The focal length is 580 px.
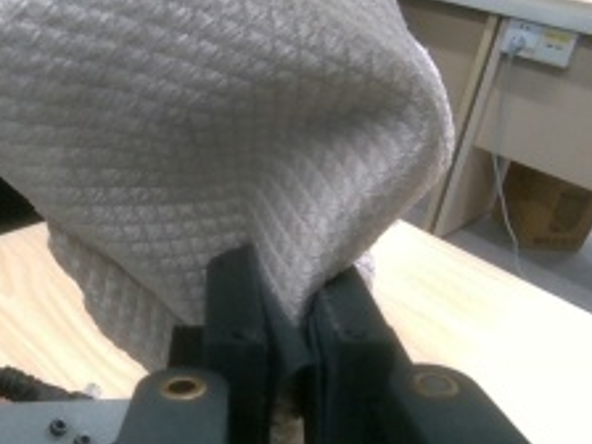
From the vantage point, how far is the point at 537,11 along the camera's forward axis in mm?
1518

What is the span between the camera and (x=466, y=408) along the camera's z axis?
0.220 ft

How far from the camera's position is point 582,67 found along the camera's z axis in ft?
4.949

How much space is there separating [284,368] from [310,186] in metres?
0.030

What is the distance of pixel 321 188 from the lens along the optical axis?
9.4cm

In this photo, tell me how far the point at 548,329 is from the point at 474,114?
52.23 inches

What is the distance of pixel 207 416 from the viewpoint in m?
0.062

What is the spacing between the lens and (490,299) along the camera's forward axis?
49.4 cm

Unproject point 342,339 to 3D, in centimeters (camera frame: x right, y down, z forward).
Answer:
(0.6, 1.5, 7.5)

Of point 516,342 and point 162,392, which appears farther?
point 516,342

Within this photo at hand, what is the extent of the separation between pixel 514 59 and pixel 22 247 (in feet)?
4.792

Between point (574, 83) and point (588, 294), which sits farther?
point (588, 294)

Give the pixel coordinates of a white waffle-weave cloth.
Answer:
(178, 112)

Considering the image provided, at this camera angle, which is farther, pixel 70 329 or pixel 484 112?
pixel 484 112

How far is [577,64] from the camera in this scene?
151.2 cm

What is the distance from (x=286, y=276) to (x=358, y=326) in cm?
1.8

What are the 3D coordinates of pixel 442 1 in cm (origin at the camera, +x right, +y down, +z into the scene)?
(39.6, -60.7, 168.6)

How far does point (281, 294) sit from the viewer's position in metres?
0.092
